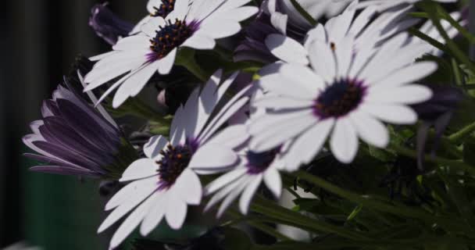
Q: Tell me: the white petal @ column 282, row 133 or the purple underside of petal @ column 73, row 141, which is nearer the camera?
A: The white petal.
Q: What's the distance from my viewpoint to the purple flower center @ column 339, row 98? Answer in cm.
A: Approx. 32.3 centimeters.
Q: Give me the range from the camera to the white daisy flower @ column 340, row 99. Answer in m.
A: Approx. 0.323 meters.
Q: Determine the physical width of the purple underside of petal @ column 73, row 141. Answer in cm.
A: Approx. 0.7 centimeters.
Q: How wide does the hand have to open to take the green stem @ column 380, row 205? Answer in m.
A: Approx. 0.003 meters.
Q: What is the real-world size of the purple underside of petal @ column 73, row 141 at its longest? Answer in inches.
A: Approx. 1.2 inches.
